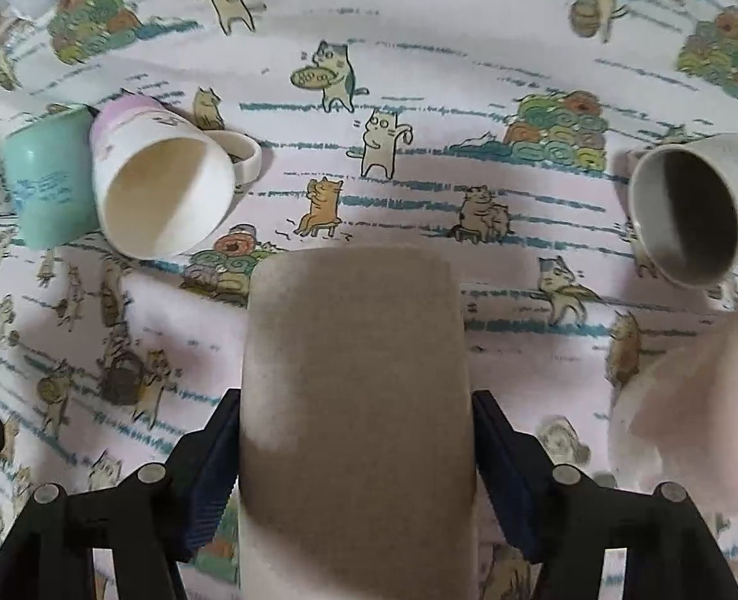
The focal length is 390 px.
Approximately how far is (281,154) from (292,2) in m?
0.105

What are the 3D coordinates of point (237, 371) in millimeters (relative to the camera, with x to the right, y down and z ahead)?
(-64, 35, 182)

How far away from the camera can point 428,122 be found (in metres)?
0.230

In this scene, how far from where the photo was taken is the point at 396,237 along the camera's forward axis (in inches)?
8.33

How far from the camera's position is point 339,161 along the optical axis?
0.238 m

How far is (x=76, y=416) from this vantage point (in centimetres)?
18.0

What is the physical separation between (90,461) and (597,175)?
1.193ft

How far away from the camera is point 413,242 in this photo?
0.210m

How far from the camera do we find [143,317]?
0.630ft

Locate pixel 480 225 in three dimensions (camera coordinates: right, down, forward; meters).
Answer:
(0.063, -0.042, 0.213)

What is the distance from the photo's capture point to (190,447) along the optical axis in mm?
82

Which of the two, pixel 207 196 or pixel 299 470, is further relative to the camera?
pixel 207 196

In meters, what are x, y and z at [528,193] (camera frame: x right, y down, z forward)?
(0.098, -0.065, 0.220)

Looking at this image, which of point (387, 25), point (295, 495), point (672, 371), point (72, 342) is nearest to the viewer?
point (295, 495)

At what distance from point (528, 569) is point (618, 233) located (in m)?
0.196

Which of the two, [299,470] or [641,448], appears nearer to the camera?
[299,470]

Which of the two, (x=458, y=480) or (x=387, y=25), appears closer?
(x=458, y=480)

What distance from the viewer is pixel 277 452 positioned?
0.289 feet

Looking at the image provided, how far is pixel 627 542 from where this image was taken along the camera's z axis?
2.28 inches

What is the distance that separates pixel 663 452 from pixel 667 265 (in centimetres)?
13.1

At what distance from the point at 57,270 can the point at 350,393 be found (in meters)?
0.264

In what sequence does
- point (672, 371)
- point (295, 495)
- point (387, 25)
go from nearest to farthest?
point (295, 495), point (672, 371), point (387, 25)

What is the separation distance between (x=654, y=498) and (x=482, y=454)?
0.049m
